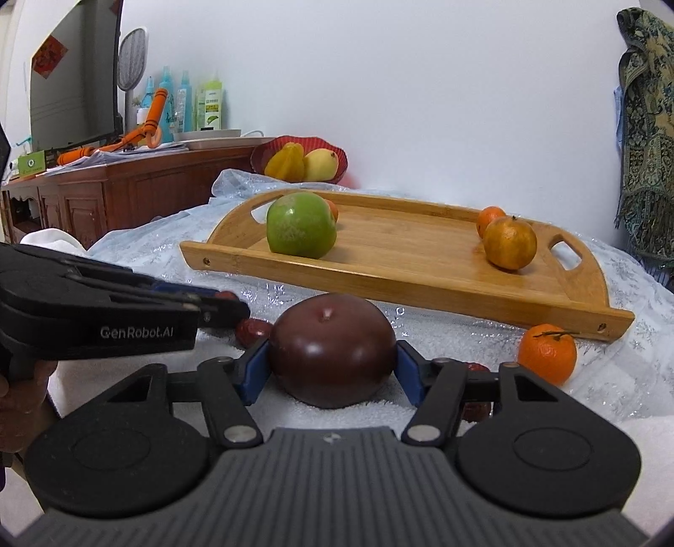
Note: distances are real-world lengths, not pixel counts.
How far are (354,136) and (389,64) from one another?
0.21 meters

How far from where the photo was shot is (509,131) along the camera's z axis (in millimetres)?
590

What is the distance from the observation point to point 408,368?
113mm

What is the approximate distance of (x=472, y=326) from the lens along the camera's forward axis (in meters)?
0.19

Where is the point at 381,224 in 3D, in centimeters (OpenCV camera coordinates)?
(5.7, -5.3, 36.6)

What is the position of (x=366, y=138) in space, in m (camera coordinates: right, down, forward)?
(0.080, -0.323, 0.728)

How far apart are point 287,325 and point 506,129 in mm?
714

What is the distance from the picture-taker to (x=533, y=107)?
0.54 m

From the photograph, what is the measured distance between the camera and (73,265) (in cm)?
12.6

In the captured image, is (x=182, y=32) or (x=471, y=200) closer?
(x=471, y=200)

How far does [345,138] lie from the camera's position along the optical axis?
2.455ft

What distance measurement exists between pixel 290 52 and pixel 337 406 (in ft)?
2.88

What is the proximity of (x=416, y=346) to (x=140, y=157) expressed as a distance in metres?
0.49

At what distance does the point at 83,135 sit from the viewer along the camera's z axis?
601 mm

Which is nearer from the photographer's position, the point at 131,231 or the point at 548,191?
the point at 131,231

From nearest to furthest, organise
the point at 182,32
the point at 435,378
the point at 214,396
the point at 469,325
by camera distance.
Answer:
the point at 214,396 < the point at 435,378 < the point at 469,325 < the point at 182,32

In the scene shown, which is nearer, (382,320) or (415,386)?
(415,386)

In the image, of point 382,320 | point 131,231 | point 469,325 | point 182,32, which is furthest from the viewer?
point 182,32

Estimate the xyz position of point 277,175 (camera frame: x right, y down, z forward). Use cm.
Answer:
(-11.2, -18.5, 59.5)

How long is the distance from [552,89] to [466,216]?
1.603ft

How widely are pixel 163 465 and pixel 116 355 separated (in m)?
0.07

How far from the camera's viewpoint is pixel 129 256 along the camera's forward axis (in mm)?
302

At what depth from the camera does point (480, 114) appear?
1.977 feet
